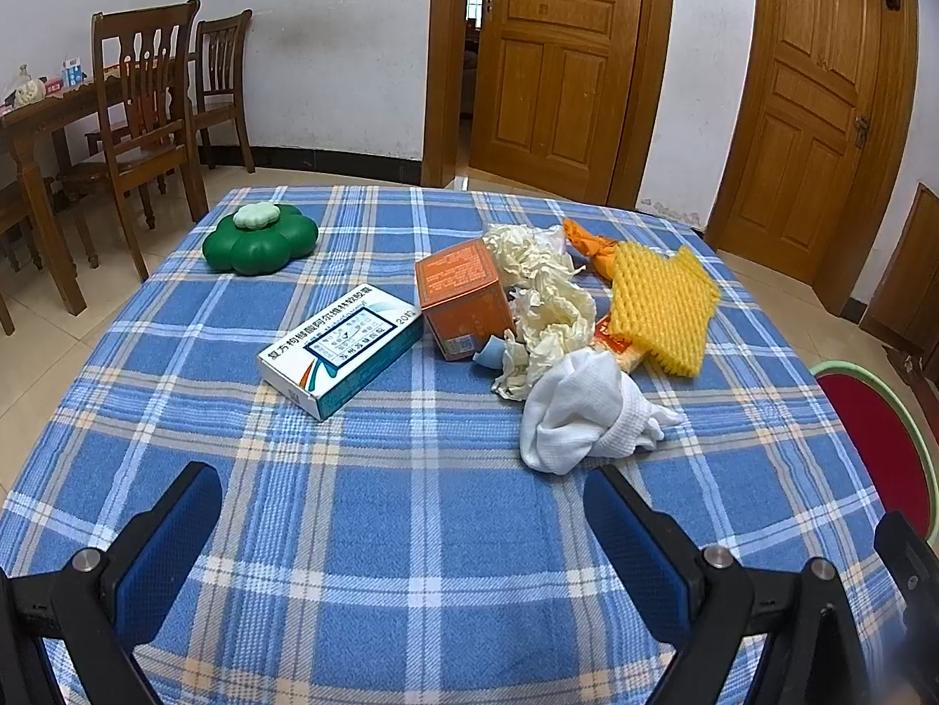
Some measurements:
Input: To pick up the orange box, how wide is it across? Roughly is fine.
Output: About 4 centimeters.
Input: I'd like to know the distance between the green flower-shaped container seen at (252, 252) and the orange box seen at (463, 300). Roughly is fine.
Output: Around 17 centimeters, point to point.
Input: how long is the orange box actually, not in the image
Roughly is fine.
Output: It's 6 centimeters long.
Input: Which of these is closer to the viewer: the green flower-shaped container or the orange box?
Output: The orange box is the nearer one.
